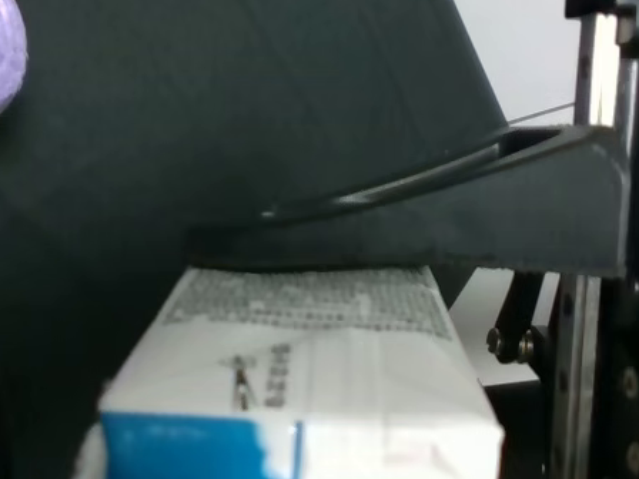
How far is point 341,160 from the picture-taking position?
57.1 cm

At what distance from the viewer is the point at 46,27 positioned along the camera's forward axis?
1.306 ft

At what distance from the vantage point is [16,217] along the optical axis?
14.65 inches

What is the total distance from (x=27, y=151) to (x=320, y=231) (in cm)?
27.6

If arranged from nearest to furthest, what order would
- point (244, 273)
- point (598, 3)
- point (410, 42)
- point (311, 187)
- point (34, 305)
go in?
point (244, 273) → point (598, 3) → point (34, 305) → point (311, 187) → point (410, 42)

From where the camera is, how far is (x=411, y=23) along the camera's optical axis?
0.67 metres

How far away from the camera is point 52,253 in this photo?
0.38 m

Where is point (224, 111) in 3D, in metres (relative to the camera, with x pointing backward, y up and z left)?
(-0.488, 0.072, 0.054)

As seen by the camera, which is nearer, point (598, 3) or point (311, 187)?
point (598, 3)

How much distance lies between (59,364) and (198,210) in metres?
0.12

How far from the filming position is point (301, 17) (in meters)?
0.56

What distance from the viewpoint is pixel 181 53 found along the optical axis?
467 millimetres

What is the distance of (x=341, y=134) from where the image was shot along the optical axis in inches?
22.64

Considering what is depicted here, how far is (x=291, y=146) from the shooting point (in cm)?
53.2

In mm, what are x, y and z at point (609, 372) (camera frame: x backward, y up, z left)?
(-178, -27, -58)

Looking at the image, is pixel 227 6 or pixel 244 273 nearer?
pixel 244 273

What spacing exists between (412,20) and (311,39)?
139 mm

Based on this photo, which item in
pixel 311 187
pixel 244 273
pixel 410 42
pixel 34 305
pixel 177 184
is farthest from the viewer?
pixel 410 42

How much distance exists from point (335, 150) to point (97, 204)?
201 millimetres

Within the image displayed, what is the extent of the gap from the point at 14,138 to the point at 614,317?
0.28 m

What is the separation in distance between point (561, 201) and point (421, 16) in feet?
1.86

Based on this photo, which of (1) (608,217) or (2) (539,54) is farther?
(2) (539,54)

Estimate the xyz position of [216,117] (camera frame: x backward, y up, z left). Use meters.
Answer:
(-0.482, 0.068, 0.058)
